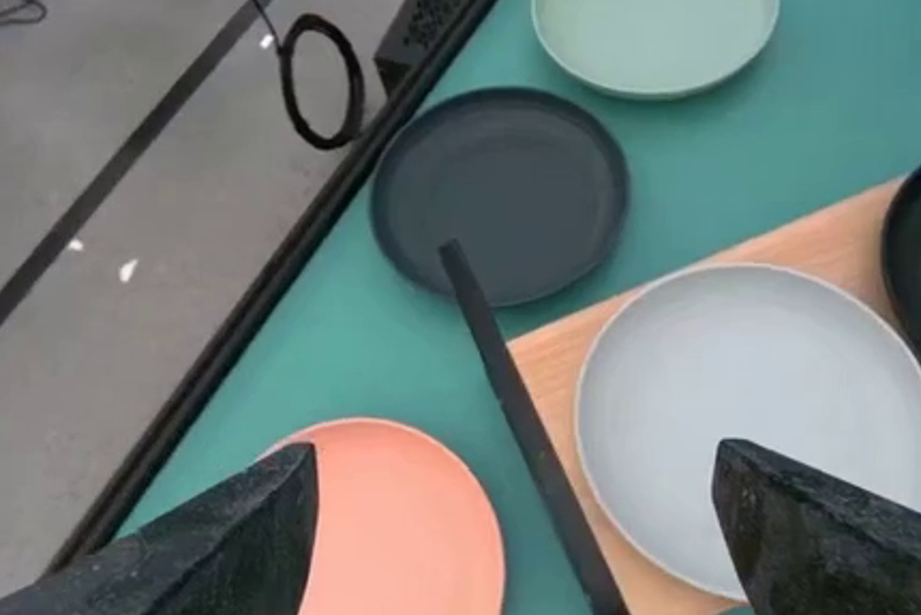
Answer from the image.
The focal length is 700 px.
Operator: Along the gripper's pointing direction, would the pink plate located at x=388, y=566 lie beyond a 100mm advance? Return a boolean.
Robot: true
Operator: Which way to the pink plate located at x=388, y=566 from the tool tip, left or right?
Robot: Left, I think.
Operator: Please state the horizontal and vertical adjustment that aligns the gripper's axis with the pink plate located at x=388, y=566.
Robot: It's 61mm to the left and 223mm down in the gripper's frame.
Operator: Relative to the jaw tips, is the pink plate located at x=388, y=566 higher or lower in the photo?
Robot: The pink plate located at x=388, y=566 is lower in the photo.
